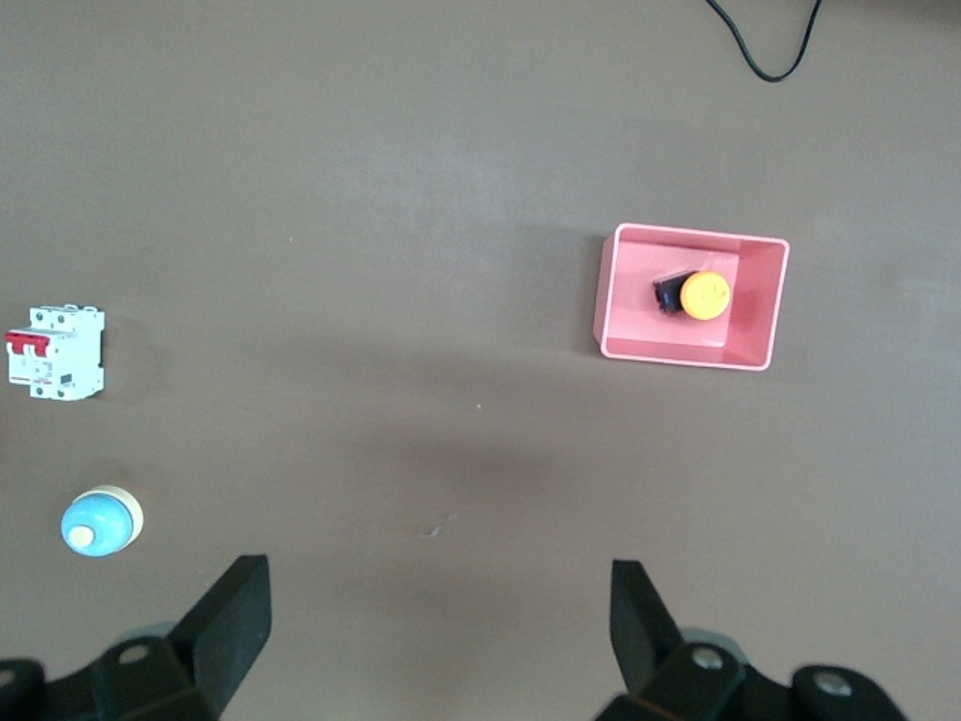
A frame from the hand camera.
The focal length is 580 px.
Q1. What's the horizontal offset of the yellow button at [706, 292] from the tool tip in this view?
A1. 0.189 m to the right or so.

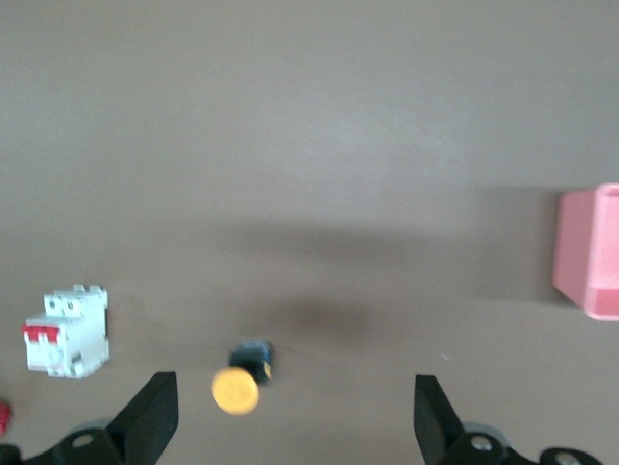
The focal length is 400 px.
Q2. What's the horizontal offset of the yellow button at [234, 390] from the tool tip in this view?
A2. 0.064 m to the left or so.

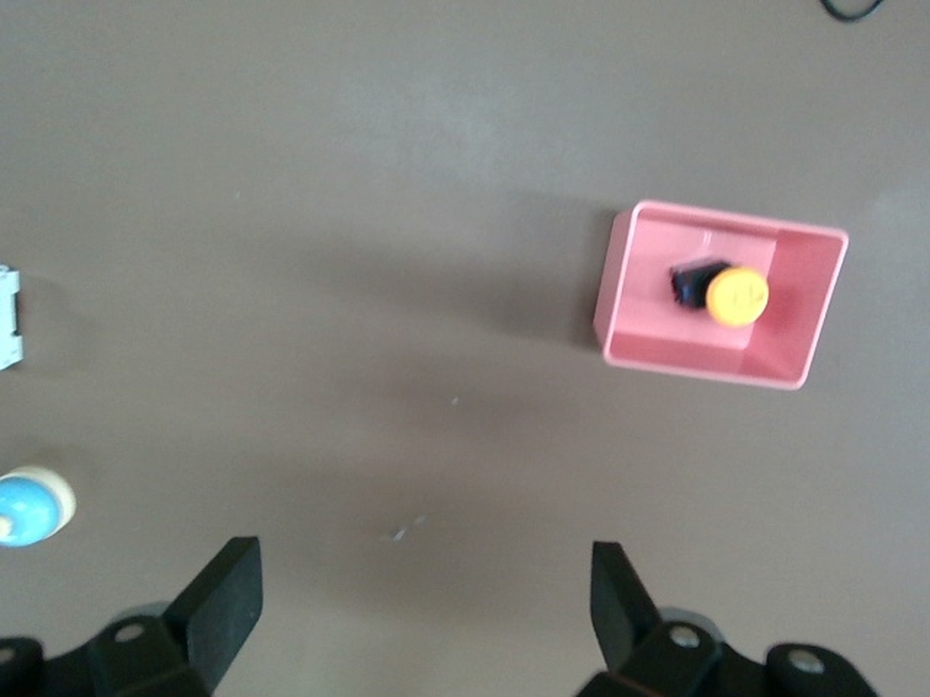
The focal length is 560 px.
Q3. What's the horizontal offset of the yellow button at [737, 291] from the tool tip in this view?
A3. 0.184 m to the right or so.

